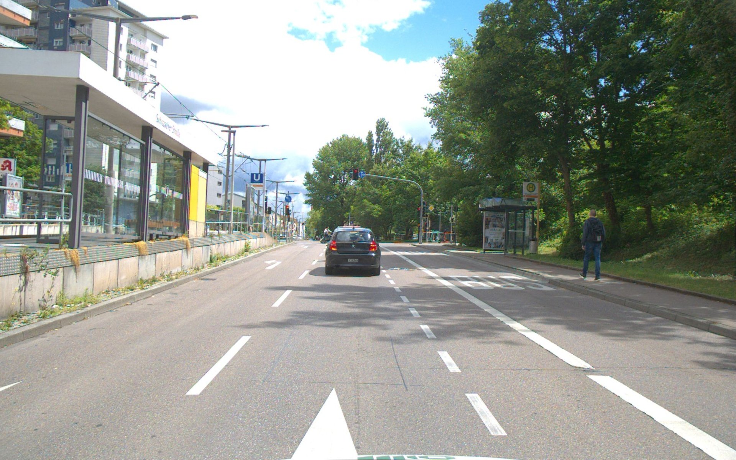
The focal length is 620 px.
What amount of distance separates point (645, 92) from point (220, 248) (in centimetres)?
1782

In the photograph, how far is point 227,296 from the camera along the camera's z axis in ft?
42.6

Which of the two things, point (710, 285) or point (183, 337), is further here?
point (710, 285)

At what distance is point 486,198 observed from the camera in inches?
1519

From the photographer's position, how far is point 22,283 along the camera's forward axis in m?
8.84

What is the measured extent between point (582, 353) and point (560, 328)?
1.95 m

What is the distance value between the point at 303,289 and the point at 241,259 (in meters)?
10.2

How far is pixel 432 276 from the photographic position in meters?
18.8

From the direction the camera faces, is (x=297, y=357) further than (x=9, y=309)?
No

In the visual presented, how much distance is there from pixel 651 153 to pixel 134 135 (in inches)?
869

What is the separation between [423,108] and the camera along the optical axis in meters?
38.3

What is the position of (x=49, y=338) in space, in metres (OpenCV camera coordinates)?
(-4.26, 1.41, 8.12)

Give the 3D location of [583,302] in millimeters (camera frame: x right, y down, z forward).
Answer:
(4406, 1522, 13033)

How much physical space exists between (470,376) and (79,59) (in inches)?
322

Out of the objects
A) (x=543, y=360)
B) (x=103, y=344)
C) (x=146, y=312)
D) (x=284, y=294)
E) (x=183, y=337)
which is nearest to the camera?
(x=543, y=360)

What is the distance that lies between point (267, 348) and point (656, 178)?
20379mm

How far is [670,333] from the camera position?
931 cm

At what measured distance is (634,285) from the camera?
15.7 m

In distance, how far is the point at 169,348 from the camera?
24.8 ft

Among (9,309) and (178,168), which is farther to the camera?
(178,168)

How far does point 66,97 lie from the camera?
37.9 feet

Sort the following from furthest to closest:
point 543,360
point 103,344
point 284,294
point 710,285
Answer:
point 710,285
point 284,294
point 103,344
point 543,360

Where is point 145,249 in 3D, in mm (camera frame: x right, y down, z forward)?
(-5164, 499, 14000)
